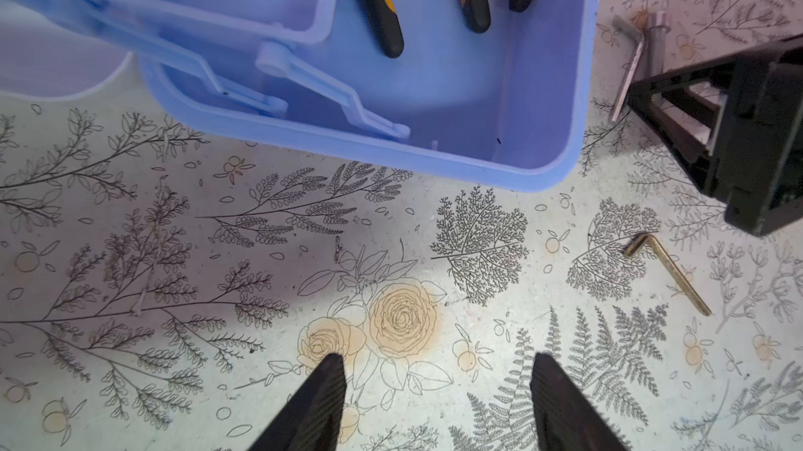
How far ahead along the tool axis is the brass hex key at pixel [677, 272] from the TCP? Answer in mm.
103
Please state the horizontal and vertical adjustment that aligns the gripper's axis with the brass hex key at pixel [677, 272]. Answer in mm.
right 158 and down 56
